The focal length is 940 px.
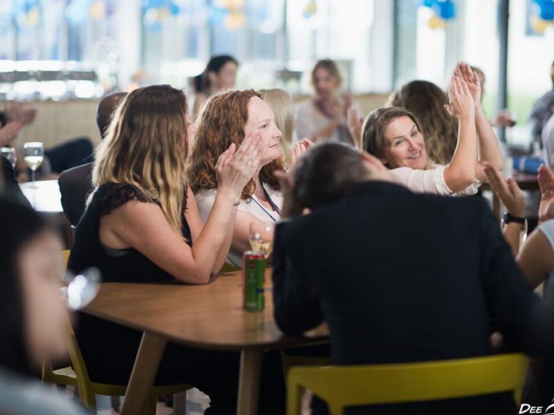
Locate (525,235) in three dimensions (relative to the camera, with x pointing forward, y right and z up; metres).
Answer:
(3.08, 0.82, -0.09)

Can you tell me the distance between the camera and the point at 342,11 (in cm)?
1414

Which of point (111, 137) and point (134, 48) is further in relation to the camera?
point (134, 48)

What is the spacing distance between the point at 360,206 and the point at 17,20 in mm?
11430

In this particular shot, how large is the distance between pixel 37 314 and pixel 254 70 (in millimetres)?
12595

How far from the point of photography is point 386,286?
1.90 meters

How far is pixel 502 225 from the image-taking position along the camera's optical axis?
10.3ft

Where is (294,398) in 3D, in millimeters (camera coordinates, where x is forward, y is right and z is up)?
(2079, 39, -424)

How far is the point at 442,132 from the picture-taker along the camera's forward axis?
4.44 metres

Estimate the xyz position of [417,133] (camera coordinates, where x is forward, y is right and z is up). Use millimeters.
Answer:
(3642, 549, 289)

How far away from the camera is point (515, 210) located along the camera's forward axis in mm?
2738

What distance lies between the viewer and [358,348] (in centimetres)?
194

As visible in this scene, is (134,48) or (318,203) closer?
(318,203)

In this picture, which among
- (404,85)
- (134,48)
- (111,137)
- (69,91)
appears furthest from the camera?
(134,48)

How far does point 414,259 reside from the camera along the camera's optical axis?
1.91 metres

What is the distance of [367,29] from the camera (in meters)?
14.3

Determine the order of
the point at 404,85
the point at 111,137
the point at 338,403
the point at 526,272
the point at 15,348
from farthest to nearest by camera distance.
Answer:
1. the point at 404,85
2. the point at 111,137
3. the point at 526,272
4. the point at 338,403
5. the point at 15,348

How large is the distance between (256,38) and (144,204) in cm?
1125

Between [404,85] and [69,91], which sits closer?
[404,85]

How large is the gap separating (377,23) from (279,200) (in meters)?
11.3

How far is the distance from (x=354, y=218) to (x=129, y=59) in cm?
1168

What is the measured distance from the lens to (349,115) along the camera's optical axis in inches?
217

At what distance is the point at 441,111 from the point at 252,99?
140 cm
